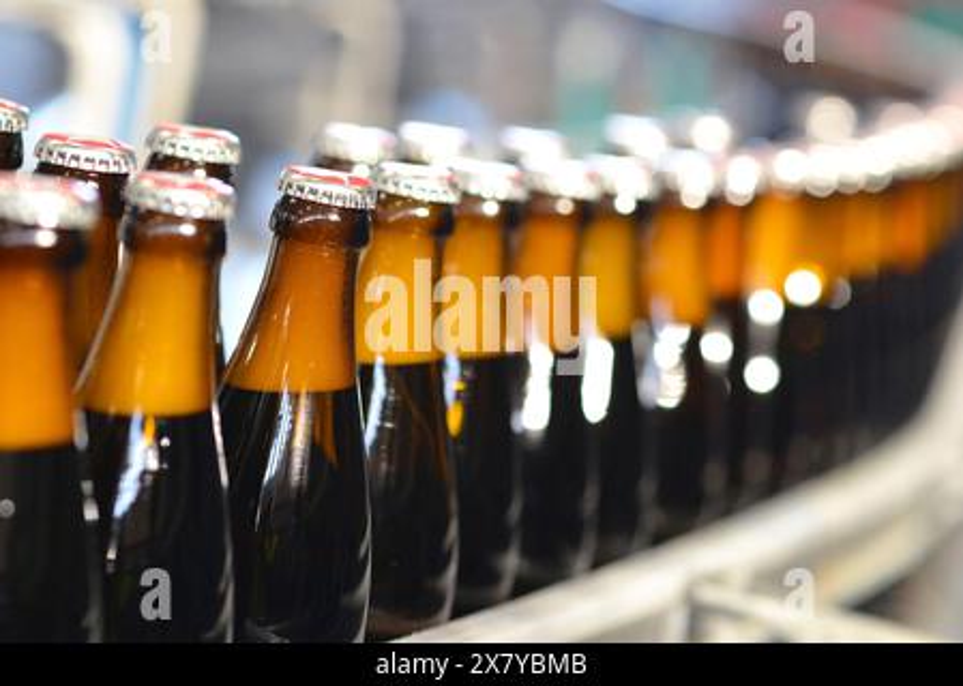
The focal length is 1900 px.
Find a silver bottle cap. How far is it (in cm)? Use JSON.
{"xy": [181, 196], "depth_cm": 51.7}
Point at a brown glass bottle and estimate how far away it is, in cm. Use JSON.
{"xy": [301, 425], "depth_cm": 59.0}
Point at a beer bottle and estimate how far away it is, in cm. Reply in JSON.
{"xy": [408, 404], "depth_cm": 64.0}
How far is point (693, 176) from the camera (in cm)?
81.9
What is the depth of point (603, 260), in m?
0.754
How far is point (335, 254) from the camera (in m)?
0.568
